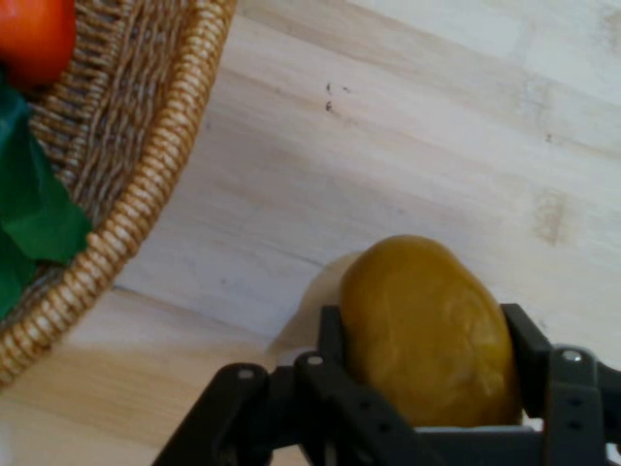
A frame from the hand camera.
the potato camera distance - 156 mm
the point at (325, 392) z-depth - 117 mm
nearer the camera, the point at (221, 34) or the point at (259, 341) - The point at (221, 34)
